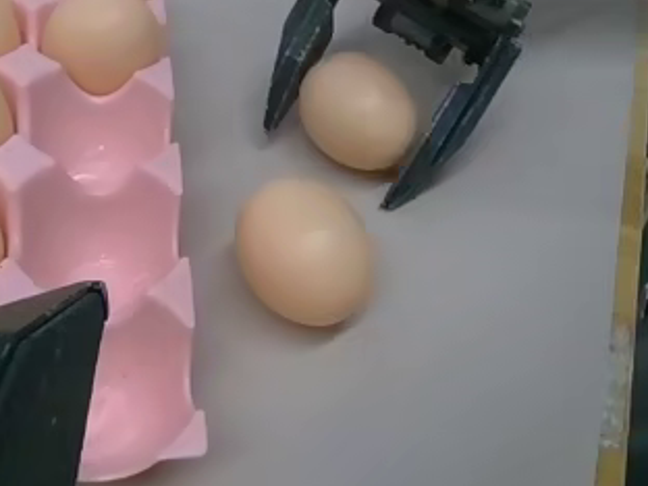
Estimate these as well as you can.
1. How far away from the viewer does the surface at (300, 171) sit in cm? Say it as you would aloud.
Twenty-nine centimetres
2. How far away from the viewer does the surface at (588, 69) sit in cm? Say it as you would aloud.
Thirty-seven centimetres
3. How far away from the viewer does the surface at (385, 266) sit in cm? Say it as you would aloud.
Twenty-seven centimetres
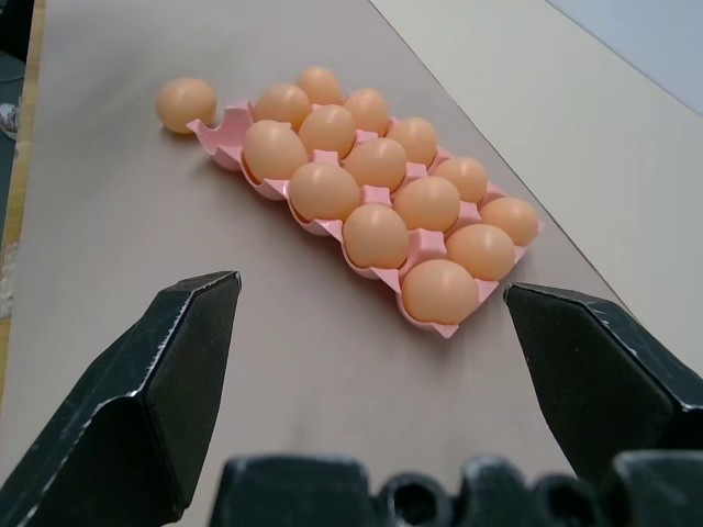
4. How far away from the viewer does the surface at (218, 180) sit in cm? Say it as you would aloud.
Thirty-one centimetres
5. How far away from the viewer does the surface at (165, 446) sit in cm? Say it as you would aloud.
Six centimetres
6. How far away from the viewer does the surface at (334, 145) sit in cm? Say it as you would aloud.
Thirty centimetres
